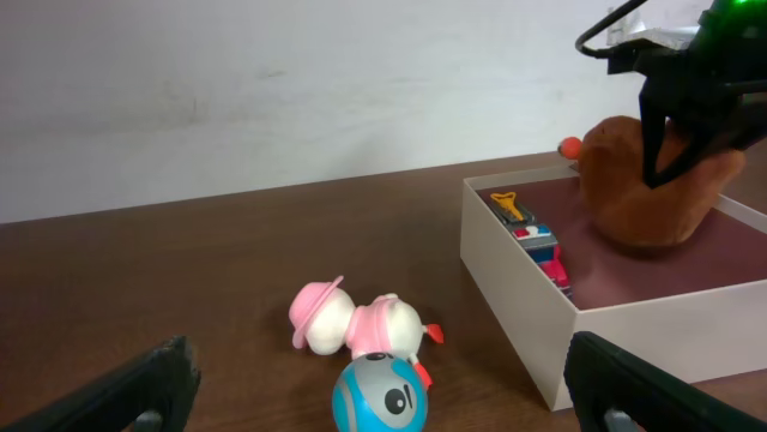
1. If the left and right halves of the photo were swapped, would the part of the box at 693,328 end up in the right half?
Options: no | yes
no
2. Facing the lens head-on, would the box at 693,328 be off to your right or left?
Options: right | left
left
